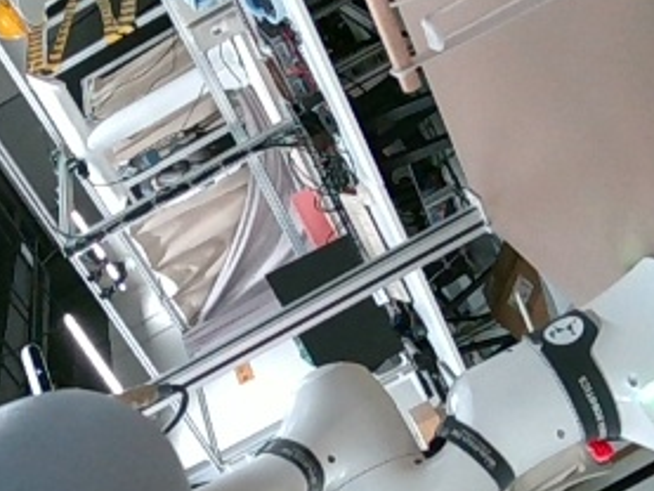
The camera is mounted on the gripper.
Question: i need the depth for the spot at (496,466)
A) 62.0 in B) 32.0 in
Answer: B)

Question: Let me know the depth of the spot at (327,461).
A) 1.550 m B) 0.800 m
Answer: B)

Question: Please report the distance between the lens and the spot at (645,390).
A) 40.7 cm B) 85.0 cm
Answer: B)

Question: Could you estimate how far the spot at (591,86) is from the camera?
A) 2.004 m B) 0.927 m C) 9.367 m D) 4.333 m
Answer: B)

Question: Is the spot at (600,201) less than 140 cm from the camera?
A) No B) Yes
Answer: B)

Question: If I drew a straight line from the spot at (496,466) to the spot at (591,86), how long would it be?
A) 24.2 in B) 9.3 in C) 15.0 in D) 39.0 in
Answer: C)

